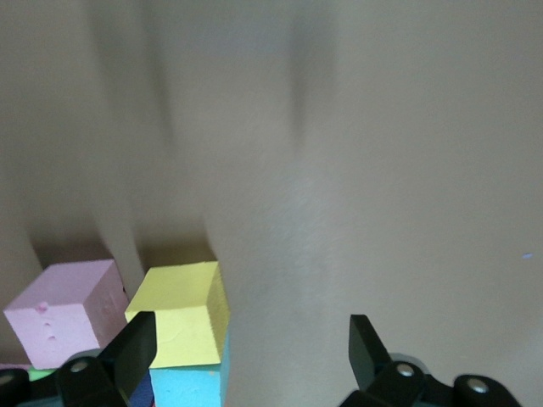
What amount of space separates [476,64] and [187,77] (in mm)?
204

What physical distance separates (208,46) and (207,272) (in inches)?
6.89

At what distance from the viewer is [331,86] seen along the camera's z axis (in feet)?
0.77

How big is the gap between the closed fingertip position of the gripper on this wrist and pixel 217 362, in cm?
11.7

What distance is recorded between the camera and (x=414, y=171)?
0.26m

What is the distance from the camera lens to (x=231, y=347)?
0.34 meters

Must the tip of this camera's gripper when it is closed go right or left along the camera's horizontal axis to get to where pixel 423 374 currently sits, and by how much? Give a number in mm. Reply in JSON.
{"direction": "right", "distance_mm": 58}

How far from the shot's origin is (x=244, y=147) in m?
0.25

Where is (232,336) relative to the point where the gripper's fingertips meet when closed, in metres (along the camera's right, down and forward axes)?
(-0.031, 0.068, 0.165)

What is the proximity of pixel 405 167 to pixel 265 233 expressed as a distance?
0.412 ft

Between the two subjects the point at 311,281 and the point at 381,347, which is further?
the point at 311,281

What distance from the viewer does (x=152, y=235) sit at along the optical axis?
0.925 ft

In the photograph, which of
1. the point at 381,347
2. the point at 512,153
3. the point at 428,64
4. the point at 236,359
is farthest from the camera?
the point at 236,359

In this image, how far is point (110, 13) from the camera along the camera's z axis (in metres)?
0.21

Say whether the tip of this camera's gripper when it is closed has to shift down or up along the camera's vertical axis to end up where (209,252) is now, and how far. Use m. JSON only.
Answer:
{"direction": "up", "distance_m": 0.022}

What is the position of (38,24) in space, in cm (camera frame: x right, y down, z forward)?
(-15.6, -12.1, 21.6)

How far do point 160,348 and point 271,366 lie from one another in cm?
14.0

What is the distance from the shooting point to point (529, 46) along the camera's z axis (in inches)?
8.90

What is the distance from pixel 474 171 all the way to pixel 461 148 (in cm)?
2.4

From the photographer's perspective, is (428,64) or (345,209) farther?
(345,209)

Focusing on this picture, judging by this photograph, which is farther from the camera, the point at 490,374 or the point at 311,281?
the point at 490,374

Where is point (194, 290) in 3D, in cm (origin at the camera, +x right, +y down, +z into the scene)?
(-6.2, 6.6, 25.8)

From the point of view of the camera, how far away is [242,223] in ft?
0.91

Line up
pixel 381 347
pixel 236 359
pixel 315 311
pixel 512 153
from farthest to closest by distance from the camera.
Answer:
1. pixel 236 359
2. pixel 315 311
3. pixel 512 153
4. pixel 381 347

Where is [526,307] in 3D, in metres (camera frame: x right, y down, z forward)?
(0.248, 0.099, 0.320)

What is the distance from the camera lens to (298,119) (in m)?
0.24

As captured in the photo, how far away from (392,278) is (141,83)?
0.871 feet
